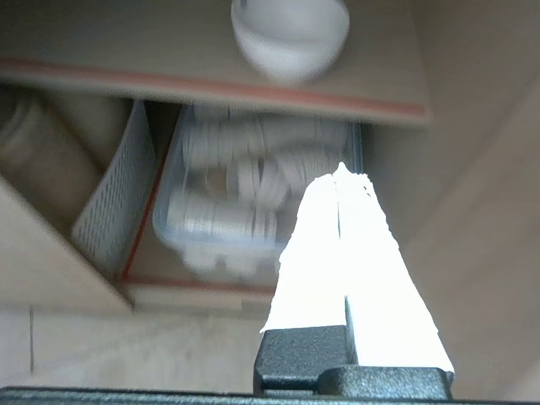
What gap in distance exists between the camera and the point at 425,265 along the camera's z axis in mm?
350

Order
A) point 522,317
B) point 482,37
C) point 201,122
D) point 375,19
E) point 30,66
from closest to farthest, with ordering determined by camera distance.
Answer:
point 522,317 → point 482,37 → point 30,66 → point 375,19 → point 201,122

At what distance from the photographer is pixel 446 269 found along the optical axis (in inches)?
11.95

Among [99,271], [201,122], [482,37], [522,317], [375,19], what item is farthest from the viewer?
[201,122]

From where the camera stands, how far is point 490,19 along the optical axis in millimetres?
258

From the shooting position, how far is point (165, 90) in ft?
1.280

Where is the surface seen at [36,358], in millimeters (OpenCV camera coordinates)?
(-432, 291, 715)

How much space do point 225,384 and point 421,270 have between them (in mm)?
491

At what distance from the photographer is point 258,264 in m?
0.623

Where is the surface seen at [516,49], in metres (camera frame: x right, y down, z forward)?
(0.162, -0.101, 0.220)

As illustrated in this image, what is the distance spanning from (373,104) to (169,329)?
1.958 feet

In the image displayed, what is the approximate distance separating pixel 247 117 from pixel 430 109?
36.4 cm

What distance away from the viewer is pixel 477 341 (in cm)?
25.5

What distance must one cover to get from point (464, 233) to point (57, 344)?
2.494 ft

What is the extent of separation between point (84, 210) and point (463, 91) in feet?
1.703

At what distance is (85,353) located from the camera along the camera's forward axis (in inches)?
28.34

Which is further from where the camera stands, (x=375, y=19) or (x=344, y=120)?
(x=344, y=120)

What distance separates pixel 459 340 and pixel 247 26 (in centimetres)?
37.0

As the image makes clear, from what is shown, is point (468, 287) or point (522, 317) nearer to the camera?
point (522, 317)

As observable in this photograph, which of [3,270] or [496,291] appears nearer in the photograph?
[496,291]

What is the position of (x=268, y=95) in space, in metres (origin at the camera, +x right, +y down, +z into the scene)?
(0.000, -0.114, 0.391)

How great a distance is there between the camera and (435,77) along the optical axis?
35.6cm

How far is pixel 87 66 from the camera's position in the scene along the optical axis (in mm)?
402
